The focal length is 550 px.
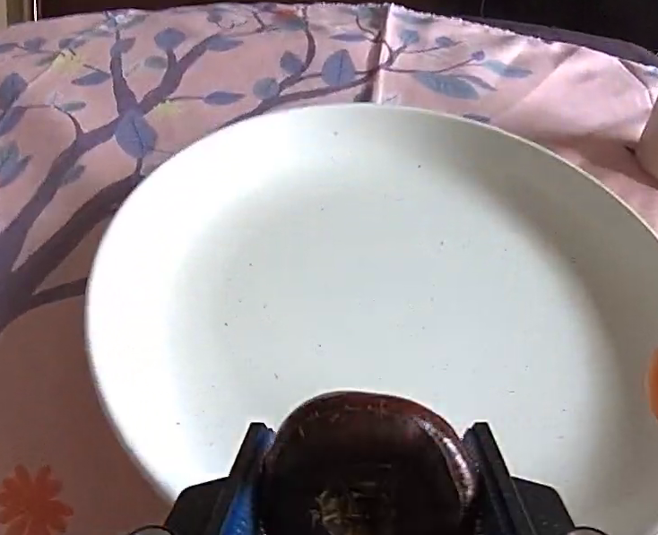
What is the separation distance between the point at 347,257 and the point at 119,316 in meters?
0.107

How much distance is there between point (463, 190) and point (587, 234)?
0.071 meters

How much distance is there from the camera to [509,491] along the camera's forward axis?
8.5 centimetres

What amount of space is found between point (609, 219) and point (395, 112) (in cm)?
12.9

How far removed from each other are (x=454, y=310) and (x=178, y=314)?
0.381ft

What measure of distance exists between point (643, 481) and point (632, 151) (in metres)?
0.287

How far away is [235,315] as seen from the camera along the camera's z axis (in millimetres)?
221

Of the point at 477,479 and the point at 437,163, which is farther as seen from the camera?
the point at 437,163

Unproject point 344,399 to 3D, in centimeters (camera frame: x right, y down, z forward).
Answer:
(0.3, 2.4, 9.8)

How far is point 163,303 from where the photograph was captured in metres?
0.212

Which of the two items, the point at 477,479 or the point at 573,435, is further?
the point at 573,435

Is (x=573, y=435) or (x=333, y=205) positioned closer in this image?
(x=573, y=435)

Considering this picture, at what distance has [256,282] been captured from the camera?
23.4 cm

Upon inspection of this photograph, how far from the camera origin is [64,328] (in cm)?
21.5

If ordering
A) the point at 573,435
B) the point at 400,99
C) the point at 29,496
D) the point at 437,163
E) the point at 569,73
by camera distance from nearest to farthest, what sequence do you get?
the point at 29,496, the point at 573,435, the point at 437,163, the point at 400,99, the point at 569,73

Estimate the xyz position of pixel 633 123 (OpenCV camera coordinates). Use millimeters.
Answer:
(248, -123, 395)

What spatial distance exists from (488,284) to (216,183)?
13.5 centimetres

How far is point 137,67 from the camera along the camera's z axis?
378mm

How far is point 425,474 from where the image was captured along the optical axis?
0.092 meters

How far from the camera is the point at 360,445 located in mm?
93

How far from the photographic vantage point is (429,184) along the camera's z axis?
29.0 centimetres

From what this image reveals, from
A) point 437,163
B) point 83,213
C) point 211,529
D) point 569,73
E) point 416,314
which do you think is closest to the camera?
point 211,529

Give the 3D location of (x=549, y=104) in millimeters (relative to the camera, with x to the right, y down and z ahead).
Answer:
(170, -130, 395)
